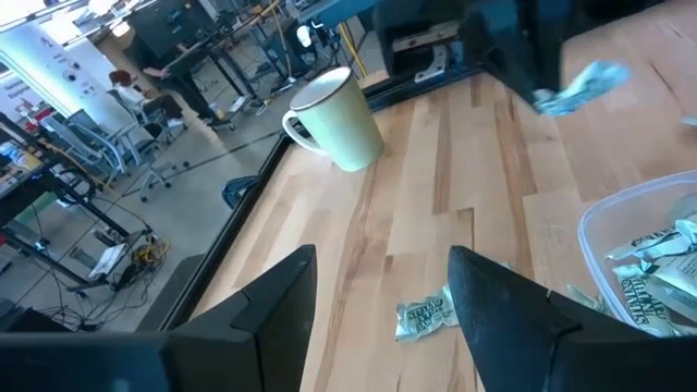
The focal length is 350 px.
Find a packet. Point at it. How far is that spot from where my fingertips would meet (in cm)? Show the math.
Where the fingertips would meet: pixel (384, 261), depth ≈ 11.0 cm
Packet: pixel (422, 316), depth ≈ 27.4 cm
Ahead = object depth - fingertip depth = 27.4 - 11.0 = 16.4 cm
Right of the fingertips ≈ 4.5 cm
Down from the fingertips ≈ 7.2 cm
Straight-line distance = √(ahead² + right² + down²) = √(16.4² + 4.5² + 7.2²) = 18.5 cm
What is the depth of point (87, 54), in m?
4.109
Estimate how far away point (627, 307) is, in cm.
21.0
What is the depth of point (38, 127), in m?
3.233
